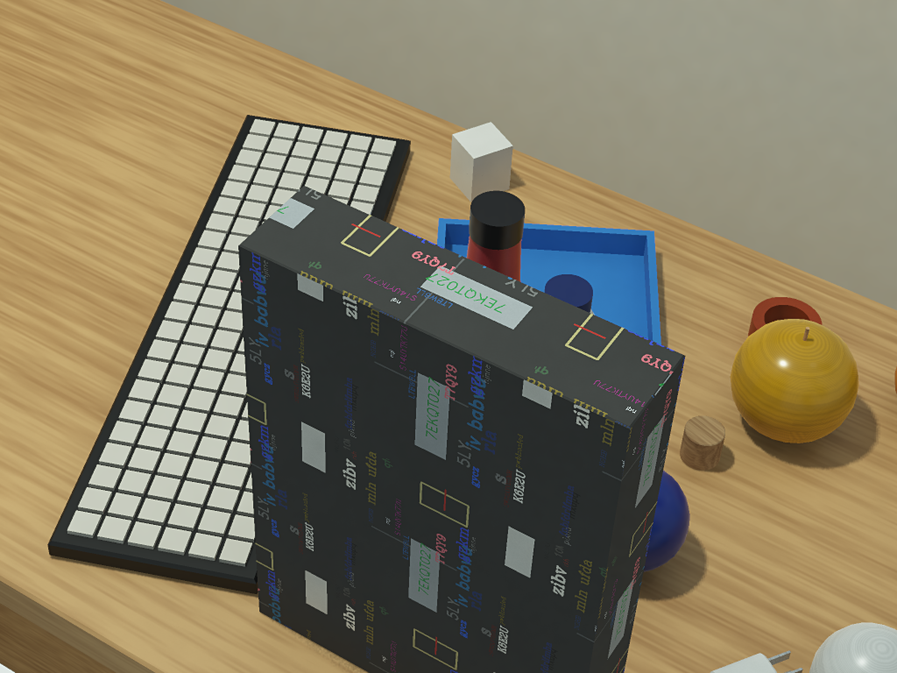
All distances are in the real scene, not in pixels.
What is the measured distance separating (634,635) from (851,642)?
0.13 metres

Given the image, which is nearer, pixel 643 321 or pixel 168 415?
pixel 168 415

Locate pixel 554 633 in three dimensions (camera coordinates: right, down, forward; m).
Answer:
(0.054, 0.150, 0.888)

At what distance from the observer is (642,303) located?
4.074 feet

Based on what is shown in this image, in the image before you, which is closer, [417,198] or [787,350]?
[787,350]

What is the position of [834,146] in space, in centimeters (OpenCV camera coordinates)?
(33.0, -16.2, 150.0)

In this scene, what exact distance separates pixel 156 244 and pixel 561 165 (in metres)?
0.54

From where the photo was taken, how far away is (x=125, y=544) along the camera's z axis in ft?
3.47

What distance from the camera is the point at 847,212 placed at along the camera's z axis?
60.42 inches

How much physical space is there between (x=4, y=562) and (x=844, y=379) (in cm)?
53.3

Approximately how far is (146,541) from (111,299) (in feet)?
0.77

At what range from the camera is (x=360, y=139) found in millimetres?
1338

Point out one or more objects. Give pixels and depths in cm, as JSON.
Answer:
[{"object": "cylinder", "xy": [702, 442], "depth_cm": 112.0}, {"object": "box", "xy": [443, 452], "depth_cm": 84.7}]

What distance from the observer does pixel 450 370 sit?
0.81 metres

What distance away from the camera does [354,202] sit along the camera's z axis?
4.216 feet

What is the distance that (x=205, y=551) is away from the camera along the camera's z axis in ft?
3.45

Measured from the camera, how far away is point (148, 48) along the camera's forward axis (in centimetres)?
143.8
